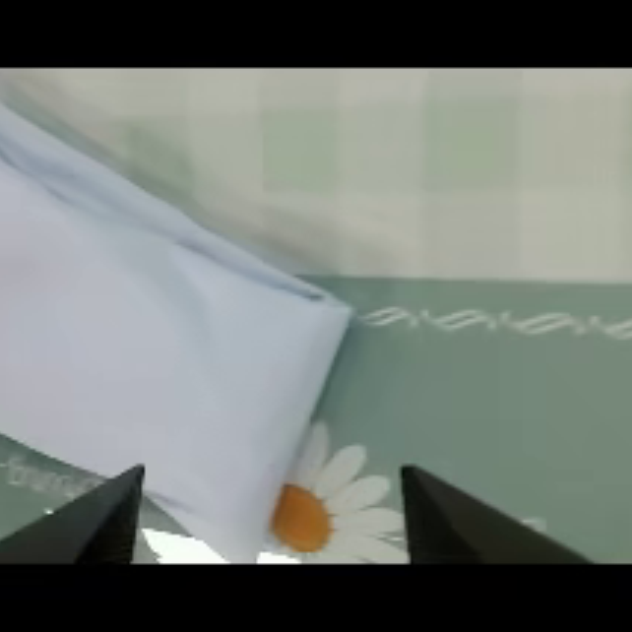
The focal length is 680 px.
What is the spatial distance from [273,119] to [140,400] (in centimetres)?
17.1

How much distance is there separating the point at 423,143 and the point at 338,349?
4.21 inches

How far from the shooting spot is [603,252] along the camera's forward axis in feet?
0.97

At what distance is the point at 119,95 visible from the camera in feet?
1.20

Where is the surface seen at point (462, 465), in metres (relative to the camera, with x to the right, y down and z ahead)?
(0.070, 0.072, 0.330)

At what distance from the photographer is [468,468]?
12.94 inches

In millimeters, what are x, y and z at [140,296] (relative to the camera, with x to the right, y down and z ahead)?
(-97, -11, 371)

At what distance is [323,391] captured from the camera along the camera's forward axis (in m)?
0.35

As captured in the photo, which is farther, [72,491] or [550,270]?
[72,491]

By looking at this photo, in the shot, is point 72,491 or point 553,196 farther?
point 72,491

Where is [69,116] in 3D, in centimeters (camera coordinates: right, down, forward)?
(-13.8, -11.2, 37.8)

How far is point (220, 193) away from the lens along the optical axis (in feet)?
1.17

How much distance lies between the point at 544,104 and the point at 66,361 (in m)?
0.29

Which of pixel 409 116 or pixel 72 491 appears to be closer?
pixel 409 116

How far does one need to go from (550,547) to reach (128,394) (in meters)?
0.29

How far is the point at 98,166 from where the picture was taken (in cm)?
37.6

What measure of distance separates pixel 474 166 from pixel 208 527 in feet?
0.79

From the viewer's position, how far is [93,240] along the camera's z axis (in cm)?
37.6

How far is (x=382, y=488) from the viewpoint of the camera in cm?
34.9

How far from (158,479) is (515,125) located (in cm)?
26.4

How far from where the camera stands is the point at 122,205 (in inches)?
14.62
